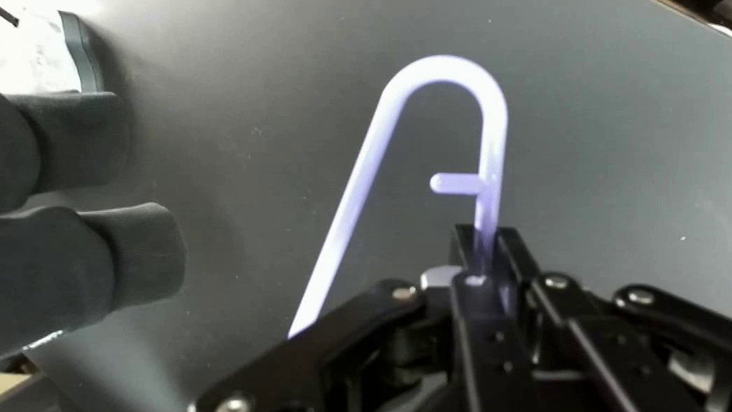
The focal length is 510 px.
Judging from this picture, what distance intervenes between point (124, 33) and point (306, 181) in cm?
25.0

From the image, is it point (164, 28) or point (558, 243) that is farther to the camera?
point (164, 28)

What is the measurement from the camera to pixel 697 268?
1.189 ft

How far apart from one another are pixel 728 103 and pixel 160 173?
1.684 feet

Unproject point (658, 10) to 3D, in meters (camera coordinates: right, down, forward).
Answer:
(0.203, -0.136, 0.345)

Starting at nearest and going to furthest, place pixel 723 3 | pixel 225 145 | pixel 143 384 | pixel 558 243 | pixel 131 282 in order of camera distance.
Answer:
pixel 131 282 < pixel 558 243 < pixel 225 145 < pixel 143 384 < pixel 723 3

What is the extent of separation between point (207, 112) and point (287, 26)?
121 mm

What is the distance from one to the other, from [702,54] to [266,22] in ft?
1.151

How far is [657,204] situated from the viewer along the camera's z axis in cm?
36.6

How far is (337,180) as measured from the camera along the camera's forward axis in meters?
0.470

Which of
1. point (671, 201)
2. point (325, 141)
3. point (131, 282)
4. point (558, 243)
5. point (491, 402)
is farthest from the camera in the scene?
point (325, 141)

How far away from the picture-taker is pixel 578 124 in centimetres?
37.9

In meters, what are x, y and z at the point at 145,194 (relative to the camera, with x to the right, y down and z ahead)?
(-0.238, -0.012, 0.570)

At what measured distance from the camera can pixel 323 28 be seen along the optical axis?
44.8 cm

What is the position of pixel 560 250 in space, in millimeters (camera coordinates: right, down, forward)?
(154, 36, 400)

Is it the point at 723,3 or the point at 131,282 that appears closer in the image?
the point at 131,282

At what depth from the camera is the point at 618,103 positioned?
1.199 ft

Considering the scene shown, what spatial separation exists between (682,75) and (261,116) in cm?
35.0

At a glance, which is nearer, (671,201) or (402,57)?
(671,201)

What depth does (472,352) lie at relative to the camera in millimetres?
92

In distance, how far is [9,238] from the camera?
292 mm

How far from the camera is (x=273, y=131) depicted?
48.8cm

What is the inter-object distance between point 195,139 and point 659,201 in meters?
0.423
